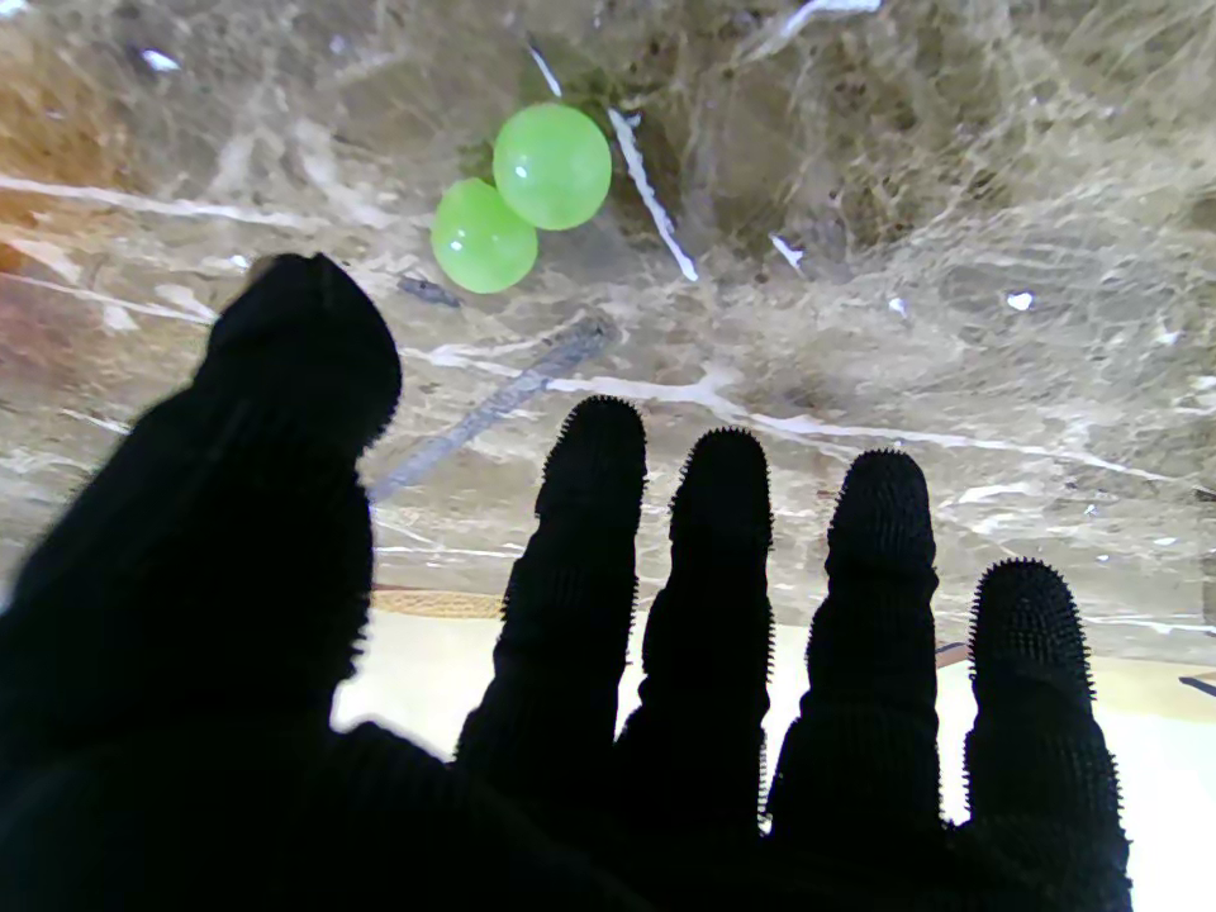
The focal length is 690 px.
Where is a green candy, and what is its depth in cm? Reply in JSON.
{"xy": [555, 162], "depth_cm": 11.0}
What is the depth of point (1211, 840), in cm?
37.7
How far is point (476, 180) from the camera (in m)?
0.130
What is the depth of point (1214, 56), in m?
0.095
